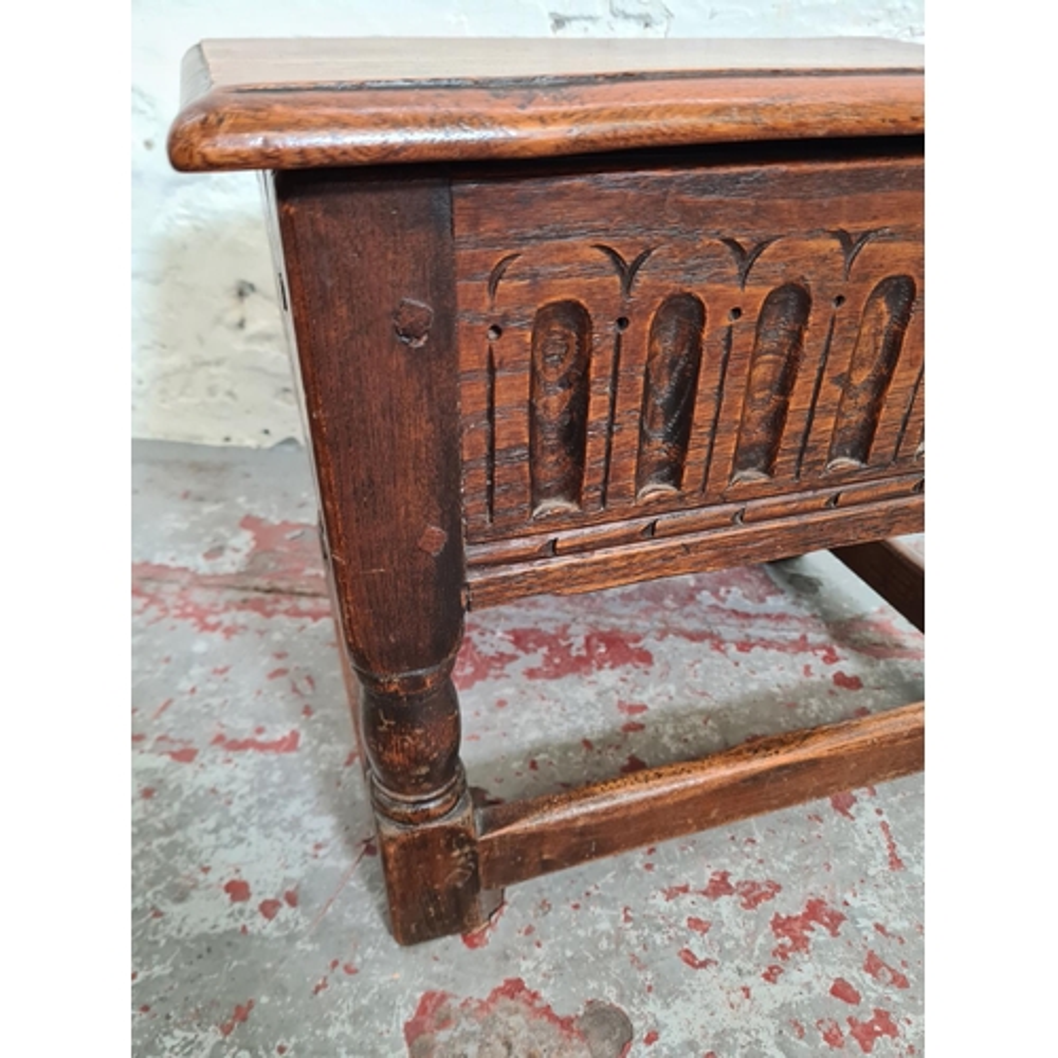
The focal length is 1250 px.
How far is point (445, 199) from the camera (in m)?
0.437
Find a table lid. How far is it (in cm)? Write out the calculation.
Pixel: (525, 96)
Endpoints: (183, 108), (919, 83)
Span in pixels = sqrt((919 - 183)^2 + (108 - 83)^2) = 736 px
Physical span ≈ 25.5 cm
Distance from the camera = focal length * physical span / span in pixels = 1250 * 25.5 / 736 = 43.3 cm
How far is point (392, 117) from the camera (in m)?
0.407
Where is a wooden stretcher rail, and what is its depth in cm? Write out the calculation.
Pixel: (695, 796)
Endpoints: (479, 851), (923, 733)
Span in pixels = sqrt((923 - 479)^2 + (851 - 733)^2) = 459 px
Physical span ≈ 23.3 cm
Distance from the camera = focal length * physical span / span in pixels = 1250 * 23.3 / 459 = 63.5 cm
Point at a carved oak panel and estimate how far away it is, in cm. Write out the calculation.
Pixel: (686, 337)
Endpoints: (462, 384), (919, 286)
Span in pixels = sqrt((919 - 462)^2 + (384 - 286)^2) = 467 px
Physical span ≈ 18.9 cm
Distance from the camera = focal length * physical span / span in pixels = 1250 * 18.9 / 467 = 50.6 cm
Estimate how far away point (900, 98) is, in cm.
45.5
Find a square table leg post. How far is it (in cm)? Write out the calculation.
Pixel: (390, 506)
Endpoints: (358, 176), (434, 932)
Span in pixels = sqrt((434 - 358)^2 + (932 - 176)^2) = 760 px
Physical span ≈ 29.4 cm
Distance from the camera = focal length * physical span / span in pixels = 1250 * 29.4 / 760 = 48.4 cm
